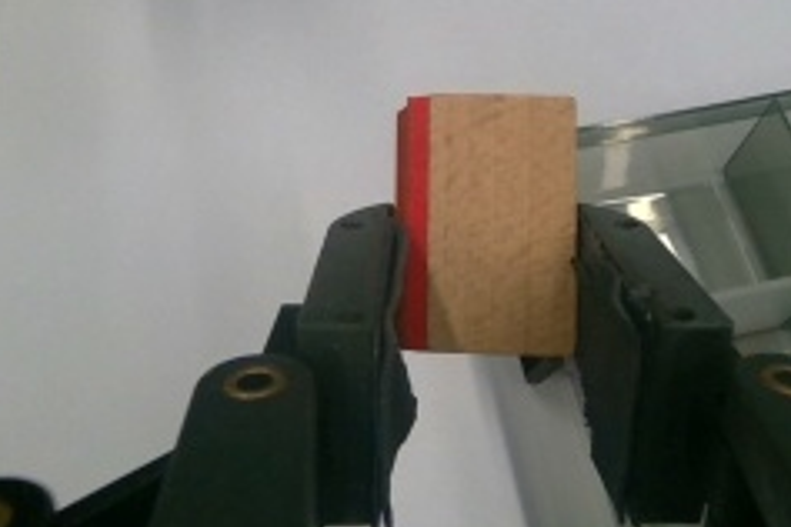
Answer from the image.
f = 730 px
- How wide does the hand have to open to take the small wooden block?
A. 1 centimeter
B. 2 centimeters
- B. 2 centimeters
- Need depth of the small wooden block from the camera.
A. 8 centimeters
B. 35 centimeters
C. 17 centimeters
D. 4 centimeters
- A. 8 centimeters
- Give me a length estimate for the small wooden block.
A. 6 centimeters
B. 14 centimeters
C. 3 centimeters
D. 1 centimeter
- C. 3 centimeters
